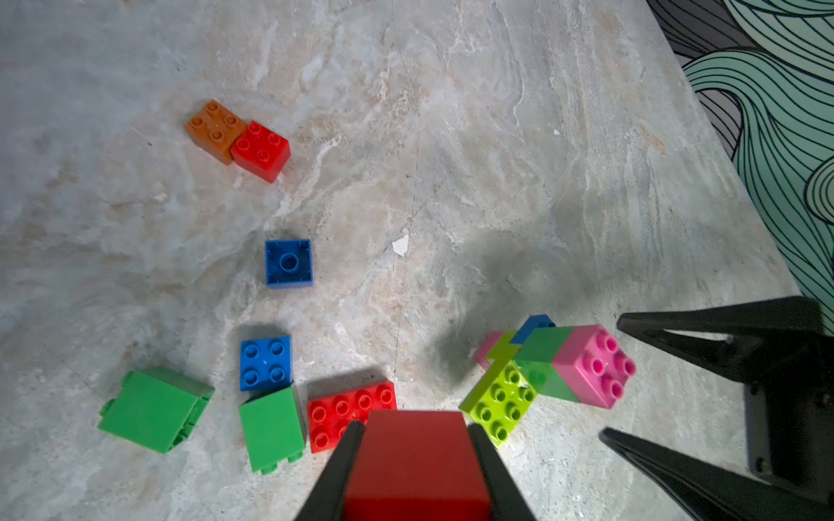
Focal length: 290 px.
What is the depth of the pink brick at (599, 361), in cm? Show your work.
Real size ~ 3.4 cm
Edges: (569, 386), (618, 347)
Size in pixels = sqrt((618 - 569)**2 + (386 - 347)**2) = 63 px
Distance from the camera = focal length * real size / size in pixels = 290 * 3.4 / 63 = 15.7 cm
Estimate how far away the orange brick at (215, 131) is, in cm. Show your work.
Real size ~ 3.5 cm
Edges: (203, 149), (231, 112)
Size in pixels = sqrt((231 - 203)**2 + (149 - 112)**2) = 46 px
Distance from the camera = focal length * real size / size in pixels = 290 * 3.5 / 46 = 22.1 cm
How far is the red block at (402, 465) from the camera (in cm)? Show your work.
Real size ~ 3.1 cm
Edges: (353, 465), (479, 465)
Size in pixels = 479 - 353 = 126 px
Distance from the camera = focal length * real size / size in pixels = 290 * 3.1 / 126 = 7.1 cm
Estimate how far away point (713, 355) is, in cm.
18.7
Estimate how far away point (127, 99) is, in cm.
23.0
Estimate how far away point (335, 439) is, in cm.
20.6
